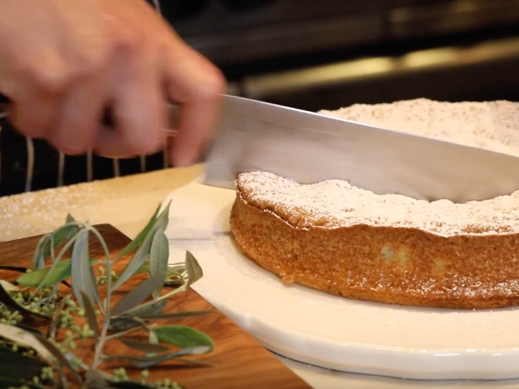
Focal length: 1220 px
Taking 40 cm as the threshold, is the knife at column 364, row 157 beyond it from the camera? Yes.
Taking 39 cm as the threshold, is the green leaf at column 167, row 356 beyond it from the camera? Yes.
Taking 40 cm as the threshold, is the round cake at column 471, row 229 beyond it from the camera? Yes.
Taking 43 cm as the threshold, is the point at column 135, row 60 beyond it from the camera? Yes.
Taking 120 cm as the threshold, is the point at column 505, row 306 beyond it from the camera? No.
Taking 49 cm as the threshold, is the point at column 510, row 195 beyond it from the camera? Yes.
